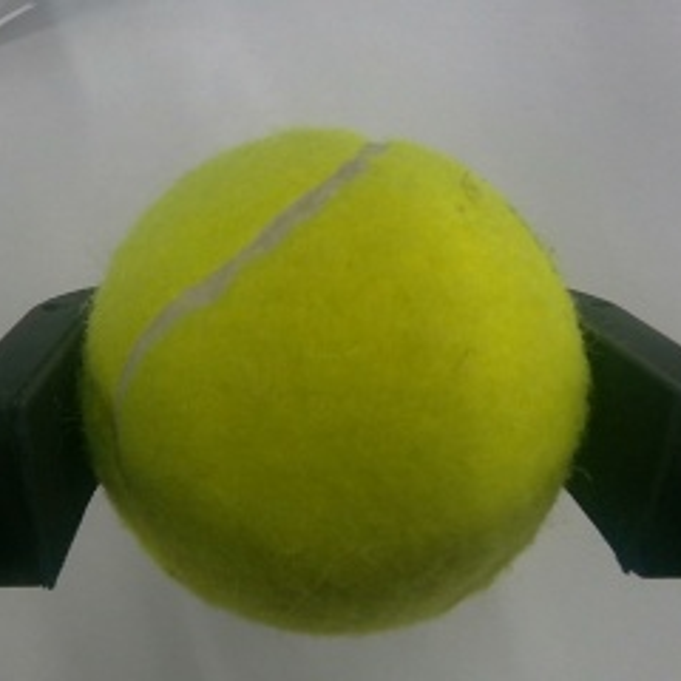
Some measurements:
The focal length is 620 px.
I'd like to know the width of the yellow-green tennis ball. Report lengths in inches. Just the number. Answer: 2.5
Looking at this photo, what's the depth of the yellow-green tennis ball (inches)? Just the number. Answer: 2.6
